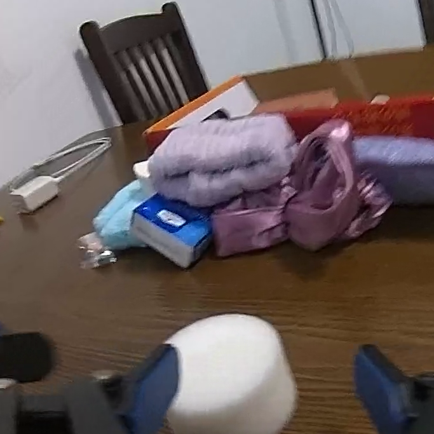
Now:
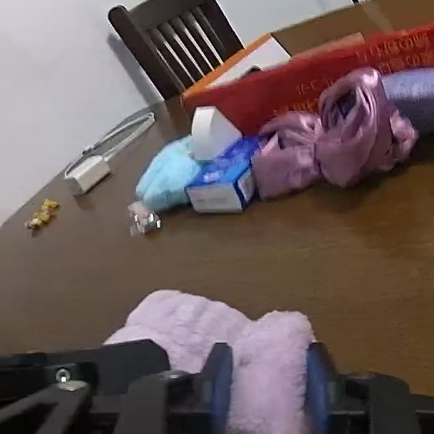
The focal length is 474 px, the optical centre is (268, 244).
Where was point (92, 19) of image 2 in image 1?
[63, 32]
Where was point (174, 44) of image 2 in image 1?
[140, 70]
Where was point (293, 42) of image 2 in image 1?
[263, 90]
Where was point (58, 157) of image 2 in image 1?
[8, 169]
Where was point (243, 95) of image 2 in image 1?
hidden
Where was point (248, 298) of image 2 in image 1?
hidden
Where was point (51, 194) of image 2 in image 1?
out of view
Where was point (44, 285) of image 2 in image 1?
out of view
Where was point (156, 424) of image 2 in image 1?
on the gripper
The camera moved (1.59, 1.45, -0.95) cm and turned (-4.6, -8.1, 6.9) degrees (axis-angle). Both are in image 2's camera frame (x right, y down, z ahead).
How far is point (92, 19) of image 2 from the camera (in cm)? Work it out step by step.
In image 1: (63, 32)
Lens distortion: too large to triangulate
Depth by eye ≈ 91.3 cm
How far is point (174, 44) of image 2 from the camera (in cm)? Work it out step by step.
In image 1: (140, 70)
Lens distortion: too large to triangulate
Depth by eye ≈ 105.6 cm
